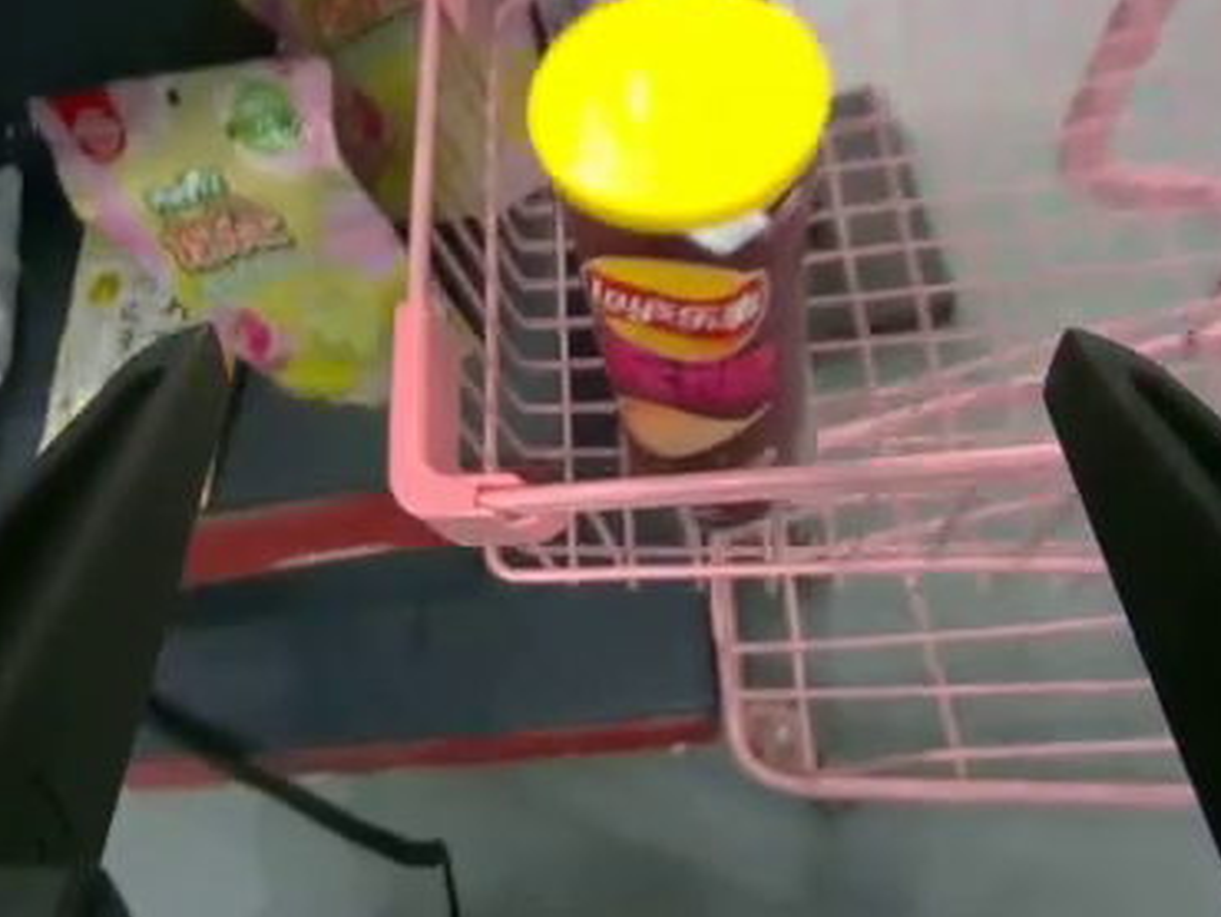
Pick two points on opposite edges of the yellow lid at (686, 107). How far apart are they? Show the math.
Real size ≈ 6.9 cm
Edge pixels: (531, 107), (828, 107)
Size in pixels = 828 - 531 = 297 px
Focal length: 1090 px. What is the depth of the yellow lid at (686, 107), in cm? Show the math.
Distance = focal length * real size / size in pixels = 1090 * 6.9 / 297 = 25.3 cm
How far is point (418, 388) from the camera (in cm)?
34.6
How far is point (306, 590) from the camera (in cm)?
104.5
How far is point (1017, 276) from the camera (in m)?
1.104
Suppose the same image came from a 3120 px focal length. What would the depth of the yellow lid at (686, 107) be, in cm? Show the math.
Distance = focal length * real size / size in pixels = 3120 * 6.9 / 297 = 72.5 cm
